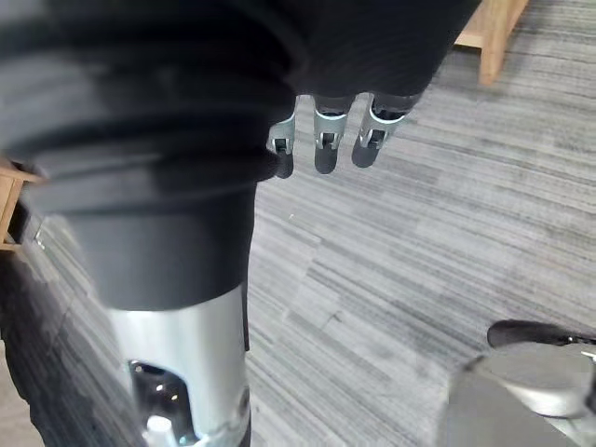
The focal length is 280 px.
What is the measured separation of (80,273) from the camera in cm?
127.7

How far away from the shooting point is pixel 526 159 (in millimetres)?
545

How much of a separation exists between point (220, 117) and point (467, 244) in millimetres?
647

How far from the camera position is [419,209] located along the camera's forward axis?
2.047 feet

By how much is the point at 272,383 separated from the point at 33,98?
0.81 meters

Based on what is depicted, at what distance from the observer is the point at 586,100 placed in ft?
1.68

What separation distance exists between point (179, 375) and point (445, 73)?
31.45 inches

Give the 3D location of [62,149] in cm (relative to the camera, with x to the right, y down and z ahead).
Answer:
(-3.2, -1.2, 3.9)

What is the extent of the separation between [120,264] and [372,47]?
66 mm

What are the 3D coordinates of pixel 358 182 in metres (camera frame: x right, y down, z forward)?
(0.169, -0.130, 0.701)

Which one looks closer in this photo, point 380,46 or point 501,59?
point 380,46

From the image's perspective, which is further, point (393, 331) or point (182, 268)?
point (393, 331)

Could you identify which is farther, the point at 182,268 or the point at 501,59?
the point at 501,59

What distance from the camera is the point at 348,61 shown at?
0.07 meters

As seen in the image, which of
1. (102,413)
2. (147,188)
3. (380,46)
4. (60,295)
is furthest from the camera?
(60,295)

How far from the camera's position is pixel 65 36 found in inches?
1.28

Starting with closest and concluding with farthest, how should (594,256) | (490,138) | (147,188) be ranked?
(147,188) < (594,256) < (490,138)

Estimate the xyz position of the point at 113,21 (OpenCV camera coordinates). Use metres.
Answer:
(-0.021, -0.026, 0.034)

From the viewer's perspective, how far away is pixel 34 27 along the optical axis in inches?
1.26

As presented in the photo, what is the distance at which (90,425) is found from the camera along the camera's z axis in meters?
1.08

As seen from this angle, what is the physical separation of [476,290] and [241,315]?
63.0 cm

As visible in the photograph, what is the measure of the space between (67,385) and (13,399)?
1.313 feet

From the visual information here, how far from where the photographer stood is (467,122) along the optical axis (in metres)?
0.60
